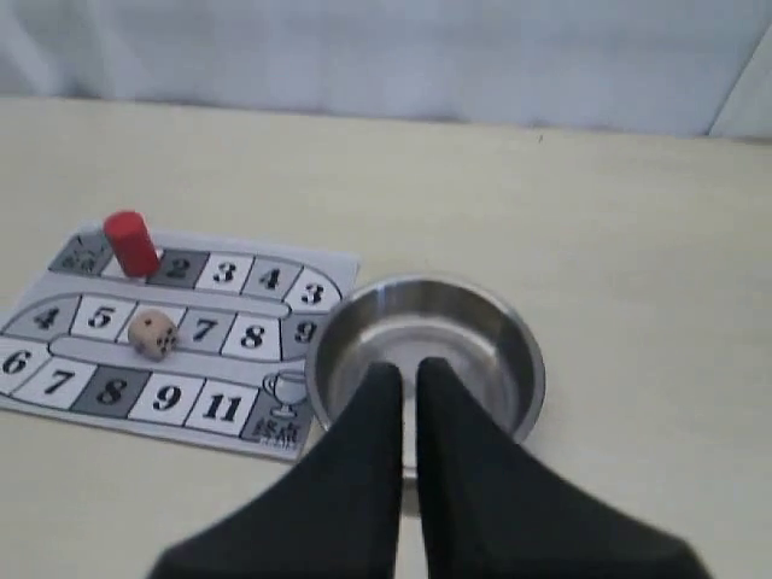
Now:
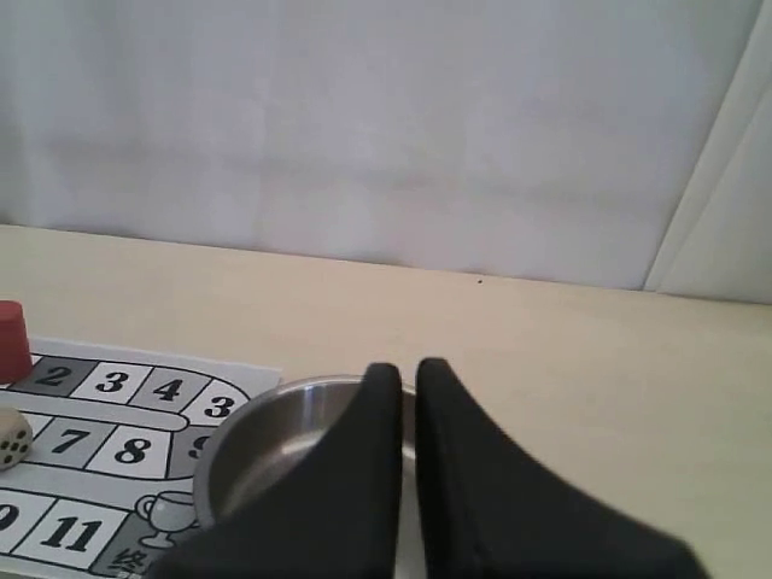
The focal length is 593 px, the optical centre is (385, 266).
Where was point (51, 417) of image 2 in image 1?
[185, 309]
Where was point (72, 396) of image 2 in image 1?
[197, 287]
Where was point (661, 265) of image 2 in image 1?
[732, 110]
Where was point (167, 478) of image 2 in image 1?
[282, 360]
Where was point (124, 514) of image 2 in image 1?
[256, 391]
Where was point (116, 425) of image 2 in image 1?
[235, 314]
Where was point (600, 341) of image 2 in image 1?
[654, 201]
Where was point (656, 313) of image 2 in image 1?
[719, 160]
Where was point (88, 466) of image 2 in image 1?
[222, 351]
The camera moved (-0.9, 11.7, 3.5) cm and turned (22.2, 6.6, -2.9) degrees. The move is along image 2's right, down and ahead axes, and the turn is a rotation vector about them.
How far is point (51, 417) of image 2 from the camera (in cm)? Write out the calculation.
In image 1: (185, 309)
Lens distortion: small
Corrected for the turn = (185, 309) rotated by (-22.2, -6.6, 2.9) degrees = (68, 554)
Parallax in y = 554 − 417 = 137 px
Pixels from centre = 554 − 266 = 288 px
Depth = (focal length × move down − pixels from centre × move ahead) / parallax = (593 × 11.7 − 288 × 3.5) / 137 = (6938.1 − 1008) / 137 = 5930.1 / 137 = 43.3 cm
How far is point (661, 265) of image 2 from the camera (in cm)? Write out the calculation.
In image 1: (732, 110)
Lens distortion: small
Corrected for the turn = (732, 110) rotated by (-22.2, -6.6, 2.9) degrees = (641, 361)
Parallax in y = 361 − 265 = 96 px
Pixels from centre = 361 − 266 = 95 px
Depth = (focal length × move down − pixels from centre × move ahead) / parallax = (593 × 11.7 − 95 × 3.5) / 96 = (6938.1 − 332.5) / 96 = 6605.6 / 96 = 68.8 cm
